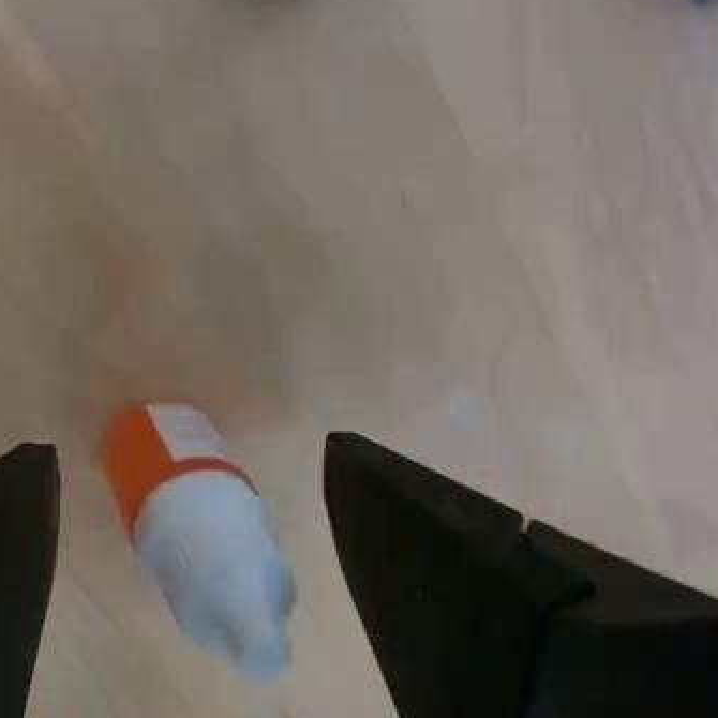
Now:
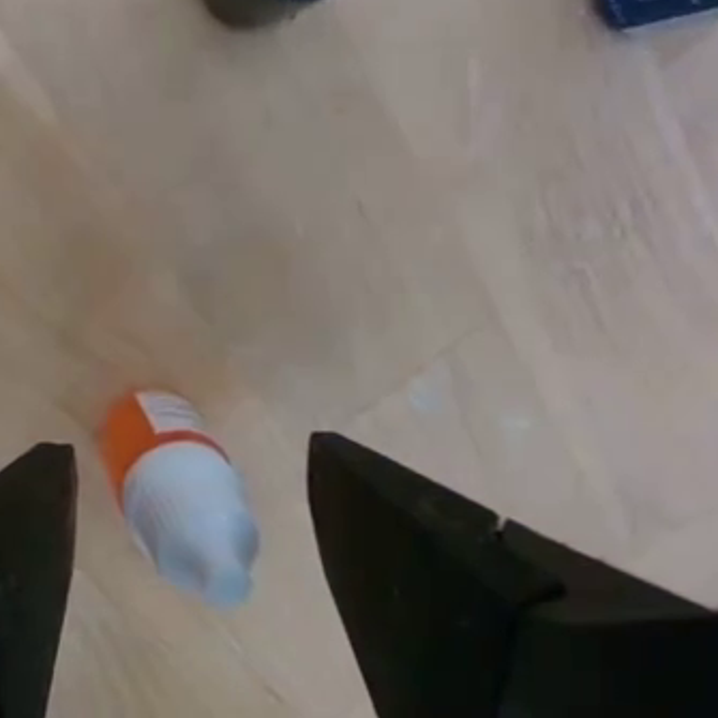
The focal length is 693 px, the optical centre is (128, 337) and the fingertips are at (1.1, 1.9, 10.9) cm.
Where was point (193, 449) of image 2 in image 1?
[217, 480]
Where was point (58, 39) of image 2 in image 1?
out of view
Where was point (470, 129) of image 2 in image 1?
[529, 112]
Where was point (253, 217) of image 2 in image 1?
[281, 210]
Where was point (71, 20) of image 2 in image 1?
out of view
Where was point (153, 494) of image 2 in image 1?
[173, 534]
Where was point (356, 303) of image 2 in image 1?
[394, 306]
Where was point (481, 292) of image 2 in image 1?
[531, 294]
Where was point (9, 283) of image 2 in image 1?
out of view
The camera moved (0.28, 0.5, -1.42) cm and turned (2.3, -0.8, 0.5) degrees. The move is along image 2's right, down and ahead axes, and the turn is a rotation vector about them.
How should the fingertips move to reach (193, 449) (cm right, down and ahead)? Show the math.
Same point in image 1: (217, 480)
Lens distortion: small
With the camera's turn undone = (217, 480) rotated by (-2.3, 0.8, -0.5) degrees = (229, 509)
Disparity in y = 509 − 449 = 60 px
Pixels from centre = 509 − 337 = 172 px
Depth = (focal length × move down − pixels from centre × move ahead) / disparity = (693 × 0.5 − 172 × (-1.42)) / 60 = (346.5 − (-244.24)) / 60 = 590.74 / 60 = 9.8 cm
Right of the camera = (x − centre x) × depth / focal length = (193 − 128) × 9.8 / 693 = 0.9 cm
Down from the camera = (y − centre y) × depth / focal length = (449 − 337) × 9.8 / 693 = 1.6 cm
Offset = (right, down, depth) − fingertips = (0.9, 1.6, 9.8) − (1.1, 1.9, 10.9) = (-0.2, -0.3, -1.1) cm
Between the fingers? yes
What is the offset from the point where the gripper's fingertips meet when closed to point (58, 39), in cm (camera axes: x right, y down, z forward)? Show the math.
Same point in image 1: out of view, so can't triangulate
Estimated depth ≈ 10.8 cm
Right of the camera = (x − centre x) × depth / focal length = (58 − 128) × 10.8 / 693 = -1.1 cm
Down from the camera = (y − centre y) × depth / focal length = (39 − 337) × 10.8 / 693 = -4.6 cm
Offset = (right, down, depth) − fingertips = (-1.1, -4.6, 10.8) − (1.1, 1.9, 10.9) = (-2.2, -6.5, -0.1) cm
Between the fingers? no
